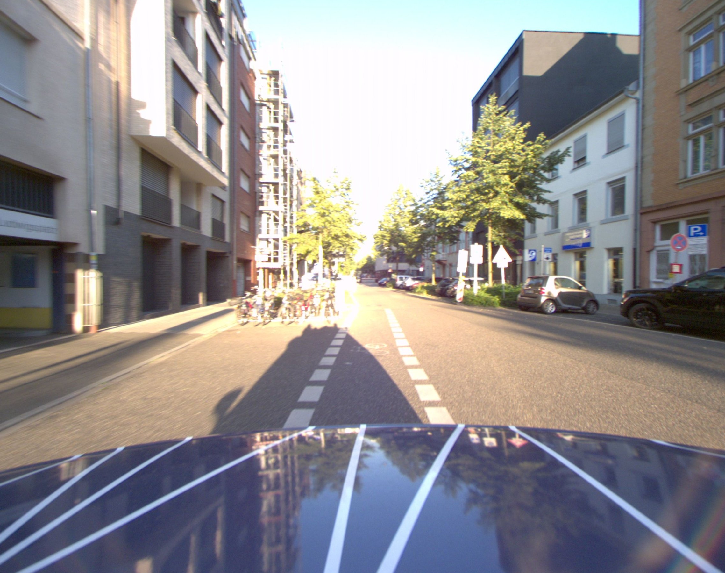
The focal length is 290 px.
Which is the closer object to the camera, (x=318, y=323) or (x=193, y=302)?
(x=318, y=323)

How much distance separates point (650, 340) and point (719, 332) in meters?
1.13

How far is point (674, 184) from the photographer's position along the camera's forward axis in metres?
11.7

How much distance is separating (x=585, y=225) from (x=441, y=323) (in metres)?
12.8

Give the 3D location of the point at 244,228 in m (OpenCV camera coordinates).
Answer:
(-7.91, -3.89, 19.28)

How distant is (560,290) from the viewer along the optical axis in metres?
11.2

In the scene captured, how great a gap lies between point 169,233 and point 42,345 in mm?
5323

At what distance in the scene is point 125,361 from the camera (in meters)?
5.78

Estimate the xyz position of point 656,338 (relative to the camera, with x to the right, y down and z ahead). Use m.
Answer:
(7.57, 1.32, 7.48)

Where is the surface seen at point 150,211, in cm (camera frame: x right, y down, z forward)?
(-726, -257, 990)

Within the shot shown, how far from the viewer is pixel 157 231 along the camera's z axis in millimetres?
10214

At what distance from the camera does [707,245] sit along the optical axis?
35.9 ft

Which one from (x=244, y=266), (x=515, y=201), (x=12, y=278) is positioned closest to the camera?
(x=12, y=278)

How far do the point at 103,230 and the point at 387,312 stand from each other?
9.68m

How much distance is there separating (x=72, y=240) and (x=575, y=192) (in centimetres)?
2227

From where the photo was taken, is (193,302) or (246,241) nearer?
(193,302)

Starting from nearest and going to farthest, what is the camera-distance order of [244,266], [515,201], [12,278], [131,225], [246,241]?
1. [12,278]
2. [131,225]
3. [515,201]
4. [246,241]
5. [244,266]

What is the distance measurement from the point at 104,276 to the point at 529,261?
2187cm

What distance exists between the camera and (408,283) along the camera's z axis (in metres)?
31.8

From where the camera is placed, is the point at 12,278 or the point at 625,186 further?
the point at 625,186

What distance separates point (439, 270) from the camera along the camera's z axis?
41.1 m

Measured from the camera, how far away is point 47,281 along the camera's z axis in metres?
7.26

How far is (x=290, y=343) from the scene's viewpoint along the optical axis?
7139 millimetres
